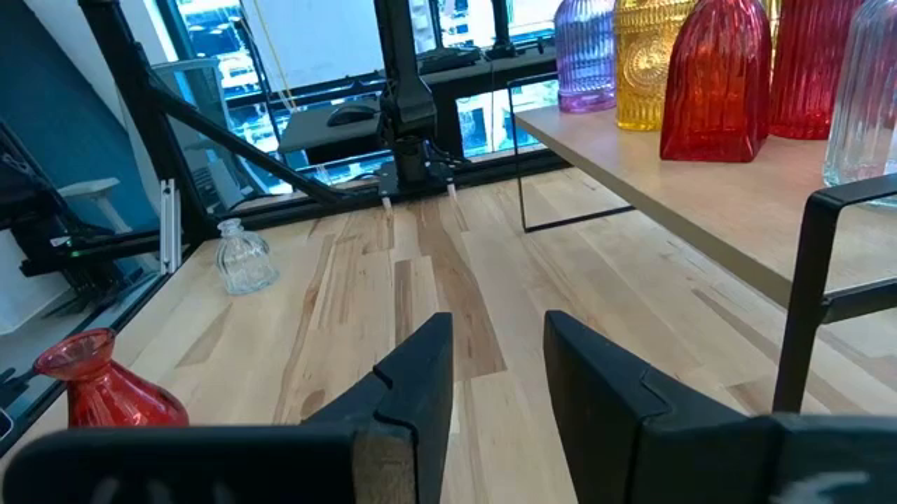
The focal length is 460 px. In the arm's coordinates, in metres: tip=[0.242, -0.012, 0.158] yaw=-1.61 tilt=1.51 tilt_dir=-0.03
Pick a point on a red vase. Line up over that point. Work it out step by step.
Red vase: pixel (718, 81)
Going straight down, the gripper lands: below the image
Offset right in the image ≈ 0.138 m
Offset up in the image ≈ 0.176 m
Image right, in the arm's axes = (cos(yaw), sin(yaw)) = (cos(-1.61), sin(-1.61)) = (-0.039, -0.999)
Image up, in the arm's axes = (-sin(yaw), cos(yaw)) = (0.999, -0.039)
Move = offset right × image right + offset up × image up = 0.138 × (-0.039, -0.999) + 0.176 × (0.999, -0.039) = (0.170, -0.145) m
Goal = tip + move = (0.242, -0.012) + (0.170, -0.145) = (0.412, -0.157) m
Length of the move = √(0.170² + (-0.145)²) = 0.223 m
Lined up to begin with (within 0.02 m)? 0.223 ≥ 0.02, so no
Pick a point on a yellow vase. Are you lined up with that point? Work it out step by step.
Yellow vase: pixel (639, 41)
Going straight down, the gripper lands: below the image
Offset right in the image ≈ 0.133 m
Offset up in the image ≈ 0.281 m
Image right, in the arm's axes = (cos(yaw), sin(yaw)) = (cos(-1.61), sin(-1.61)) = (-0.039, -0.999)
Image up, in the arm's axes = (-sin(yaw), cos(yaw)) = (0.999, -0.039)
Move = offset right × image right + offset up × image up = 0.133 × (-0.039, -0.999) + 0.281 × (0.999, -0.039) = (0.276, -0.144) m
Goal = tip + move = (0.242, -0.012) + (0.276, -0.144) = (0.518, -0.156) m
Length of the move = √(0.276² + (-0.144)²) = 0.311 m
Lined up (within 0.02 m)? 0.311 ≥ 0.02, so no
